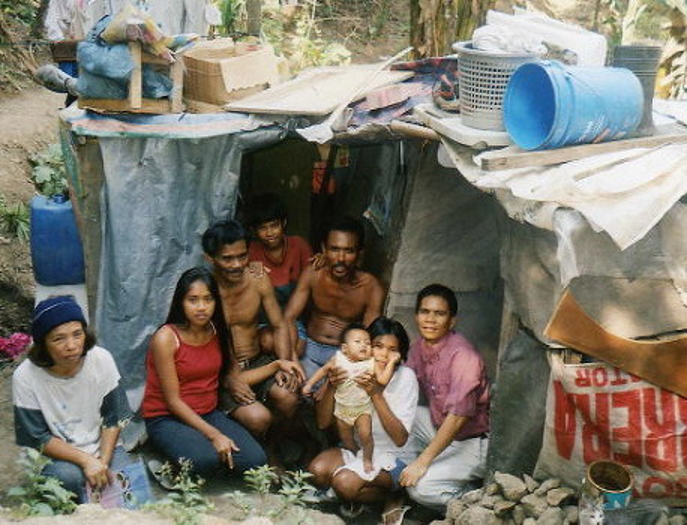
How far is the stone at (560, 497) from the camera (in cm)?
390.0
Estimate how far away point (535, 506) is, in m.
3.932
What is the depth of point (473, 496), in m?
4.352
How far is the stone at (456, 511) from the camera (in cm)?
433.2
